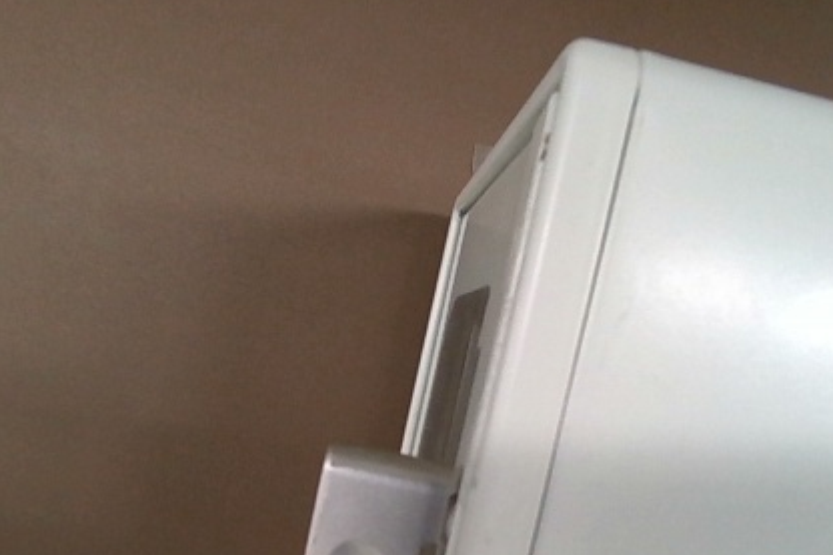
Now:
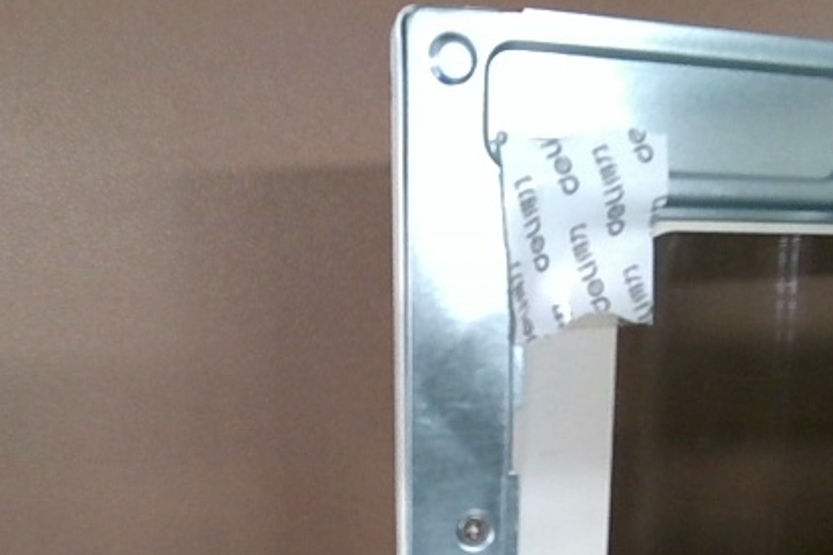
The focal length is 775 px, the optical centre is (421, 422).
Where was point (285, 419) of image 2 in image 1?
out of view
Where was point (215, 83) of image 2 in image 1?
out of view
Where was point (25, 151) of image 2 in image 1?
out of view
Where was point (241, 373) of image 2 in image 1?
out of view
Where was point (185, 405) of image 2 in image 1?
out of view
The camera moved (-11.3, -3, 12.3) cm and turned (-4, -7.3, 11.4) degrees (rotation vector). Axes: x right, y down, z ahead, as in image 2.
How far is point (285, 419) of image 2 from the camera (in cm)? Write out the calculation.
In image 1: out of view, so can't triangulate
Depth by eye ≈ 21.8 cm
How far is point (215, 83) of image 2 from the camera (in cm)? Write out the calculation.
In image 1: out of view, so can't triangulate
Depth by eye ≈ 20.2 cm
